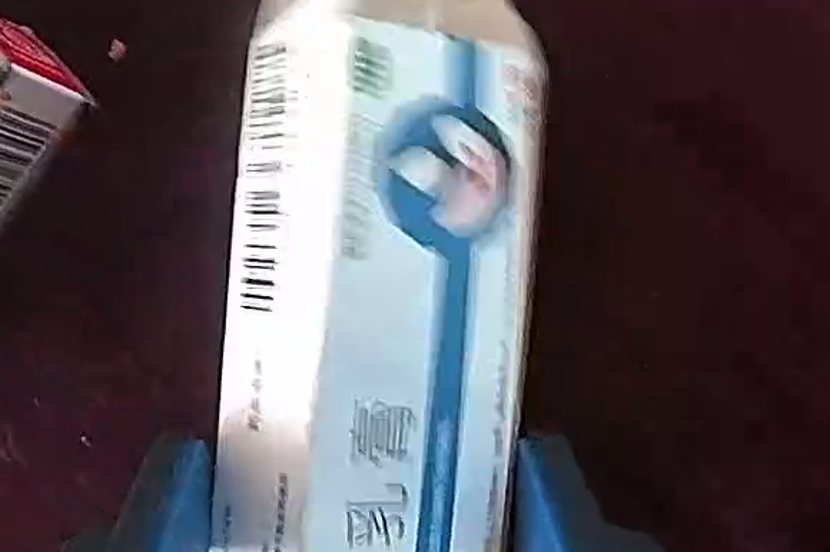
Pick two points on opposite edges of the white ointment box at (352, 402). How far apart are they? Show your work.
True span ~ 3.9 cm
Endpoints: (221, 391), (519, 416)
Apparent span = sqrt((519 - 221)**2 + (416 - 391)**2) = 299 px
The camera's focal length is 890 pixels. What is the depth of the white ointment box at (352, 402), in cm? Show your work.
Distance = focal length * true span / apparent span = 890 * 3.9 / 299 = 11.6 cm
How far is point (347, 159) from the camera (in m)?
0.107
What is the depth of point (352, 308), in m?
0.106
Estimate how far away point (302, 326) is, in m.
0.106
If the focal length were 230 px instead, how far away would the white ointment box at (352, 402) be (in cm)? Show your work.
Distance = focal length * true span / apparent span = 230 * 3.9 / 299 = 3.0 cm
